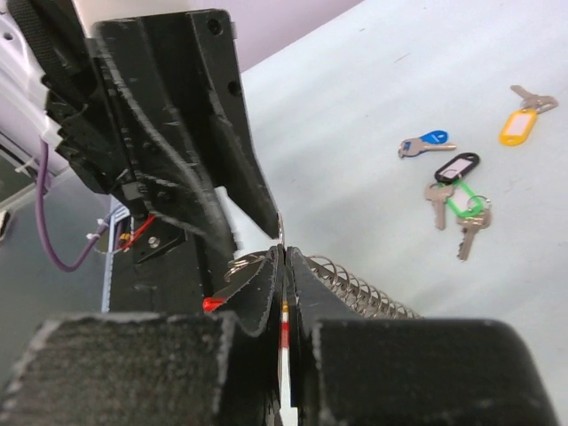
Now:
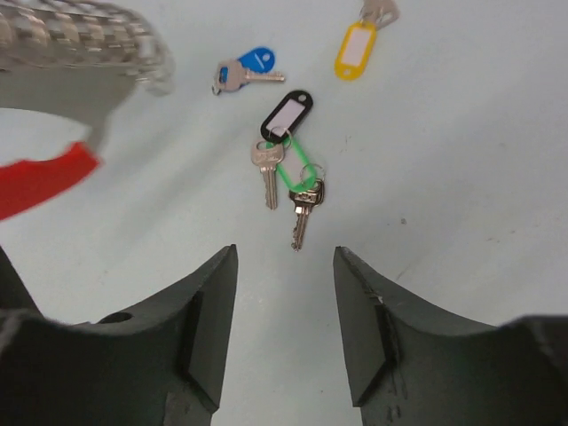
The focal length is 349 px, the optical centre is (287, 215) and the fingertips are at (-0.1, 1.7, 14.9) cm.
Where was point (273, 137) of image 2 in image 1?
[445, 179]
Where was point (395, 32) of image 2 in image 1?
[554, 115]
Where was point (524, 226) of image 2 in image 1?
out of view
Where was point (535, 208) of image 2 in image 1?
out of view
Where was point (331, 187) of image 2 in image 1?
[497, 215]
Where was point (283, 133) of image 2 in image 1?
[454, 176]
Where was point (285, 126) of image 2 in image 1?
[456, 170]
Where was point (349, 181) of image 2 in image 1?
[515, 211]
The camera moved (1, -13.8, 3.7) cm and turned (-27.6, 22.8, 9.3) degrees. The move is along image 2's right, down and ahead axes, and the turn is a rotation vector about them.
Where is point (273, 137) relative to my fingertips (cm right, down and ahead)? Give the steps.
Match in image 1: (445, 179)
Lens distortion: small
Corrected for the turn = (445, 179) rotated by (27.6, -22.8, -9.3) degrees = (286, -21)
Parallax in y = -21 - 137 = -158 px
Pixels from centre = -21 - 215 = -236 px
Depth = (focal length · move down - pixels from centre · move ahead) / parallax = (349 · (-13.8) - (-236) · 3.7) / (-158) = (-4816.2 - (-873.2)) / (-158) = -3943 / (-158) = 25.0 cm
Right of the camera = (x - centre x) · depth / focal length = (273 - 287) · 25.0 / 349 = -1.0 cm
Down from the camera = (y - centre y) · depth / focal length = (137 - 215) · 25.0 / 349 = -5.6 cm
From the fingertips = (right, down, depth) - fingertips = (-1.0, -5.6, 25.0) - (-0.1, 1.7, 14.9) = (-0.9, -7.3, 10.1) cm
If I closed now, would that point be between the fingertips? no
